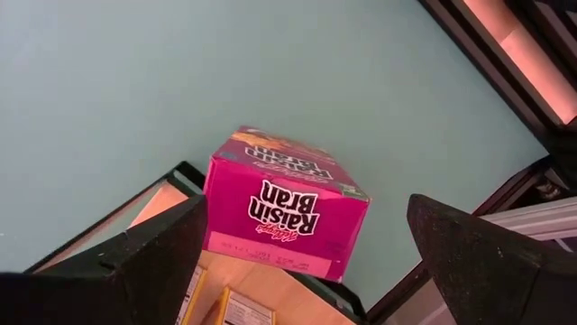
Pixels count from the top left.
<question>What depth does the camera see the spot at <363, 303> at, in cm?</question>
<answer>29.5 centimetres</answer>
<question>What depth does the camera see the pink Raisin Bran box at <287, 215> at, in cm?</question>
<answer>12.8 centimetres</answer>
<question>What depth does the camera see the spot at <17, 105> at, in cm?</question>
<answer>23.1 centimetres</answer>
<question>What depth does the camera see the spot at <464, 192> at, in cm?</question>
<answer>27.7 centimetres</answer>
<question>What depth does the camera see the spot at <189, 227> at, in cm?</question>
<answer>8.8 centimetres</answer>
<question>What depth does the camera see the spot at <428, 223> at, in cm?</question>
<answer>10.2 centimetres</answer>
